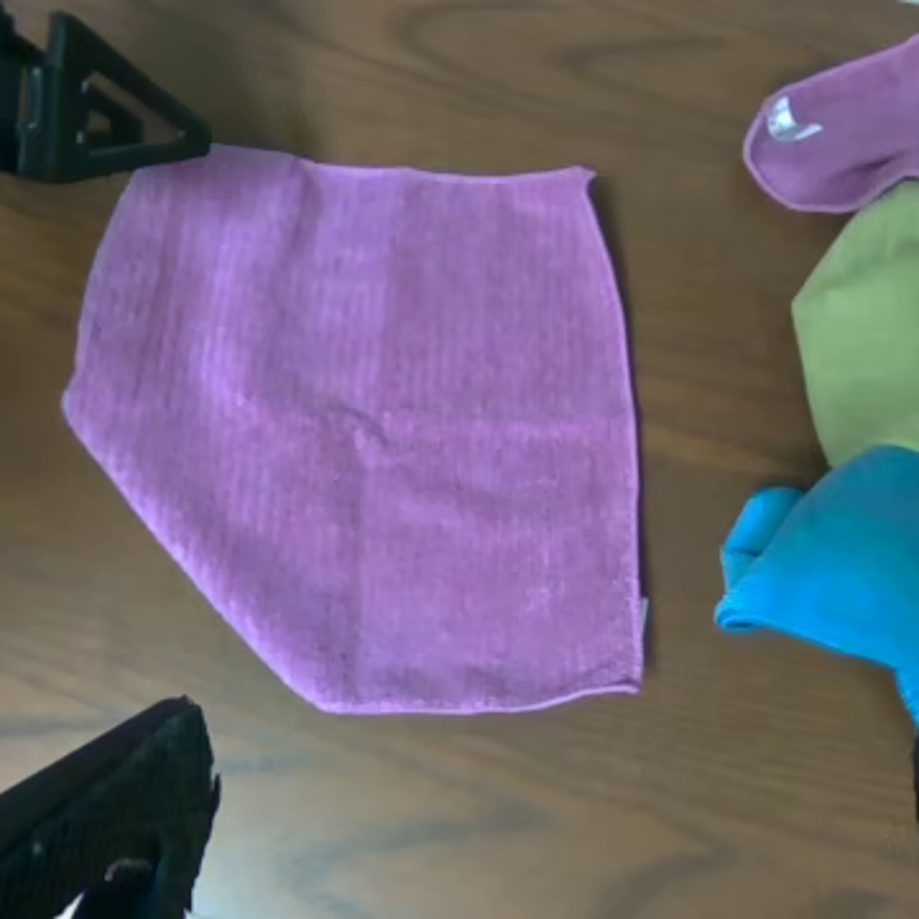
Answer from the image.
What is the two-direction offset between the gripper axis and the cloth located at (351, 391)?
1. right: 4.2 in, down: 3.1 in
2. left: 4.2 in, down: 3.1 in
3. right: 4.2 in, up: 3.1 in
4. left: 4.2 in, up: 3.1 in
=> 2. left: 4.2 in, down: 3.1 in
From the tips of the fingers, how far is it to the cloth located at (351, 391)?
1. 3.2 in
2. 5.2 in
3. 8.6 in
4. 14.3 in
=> 4. 14.3 in
